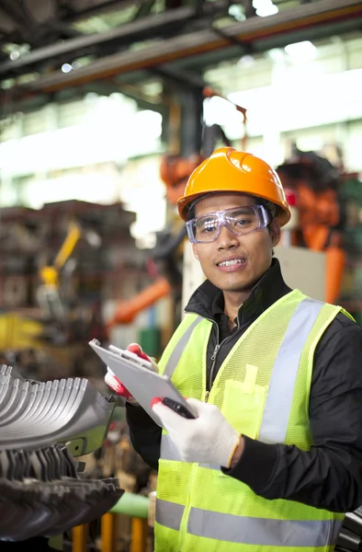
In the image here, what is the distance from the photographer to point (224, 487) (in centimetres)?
174

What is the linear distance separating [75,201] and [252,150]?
244 cm

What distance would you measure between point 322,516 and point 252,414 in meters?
0.33

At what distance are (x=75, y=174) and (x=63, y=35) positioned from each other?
420 centimetres

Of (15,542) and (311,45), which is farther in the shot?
(311,45)

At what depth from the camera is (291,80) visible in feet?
26.1

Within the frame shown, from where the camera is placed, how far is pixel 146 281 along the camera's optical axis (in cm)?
788

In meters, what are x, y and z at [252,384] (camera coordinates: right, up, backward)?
(0.20, -0.30, -1.77)

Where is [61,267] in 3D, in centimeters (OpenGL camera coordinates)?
(-134, 10, -713)

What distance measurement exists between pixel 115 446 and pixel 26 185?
334 inches

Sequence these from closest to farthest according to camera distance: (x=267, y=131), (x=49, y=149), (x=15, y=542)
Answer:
(x=15, y=542)
(x=267, y=131)
(x=49, y=149)

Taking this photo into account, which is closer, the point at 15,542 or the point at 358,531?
the point at 15,542

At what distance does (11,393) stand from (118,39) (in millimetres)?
4883

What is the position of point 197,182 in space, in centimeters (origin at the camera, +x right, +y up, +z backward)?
(5, 30, -204)

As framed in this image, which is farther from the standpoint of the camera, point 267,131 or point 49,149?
point 49,149

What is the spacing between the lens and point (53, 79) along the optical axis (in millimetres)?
6875

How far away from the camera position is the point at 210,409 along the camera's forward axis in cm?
147

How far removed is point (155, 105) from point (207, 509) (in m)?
7.59

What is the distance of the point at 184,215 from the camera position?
7.59 feet

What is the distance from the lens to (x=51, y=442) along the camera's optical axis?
1.54 m

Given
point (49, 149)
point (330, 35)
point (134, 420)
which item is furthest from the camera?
point (49, 149)

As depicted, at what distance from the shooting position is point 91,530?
11.2 feet

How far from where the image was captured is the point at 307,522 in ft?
5.61
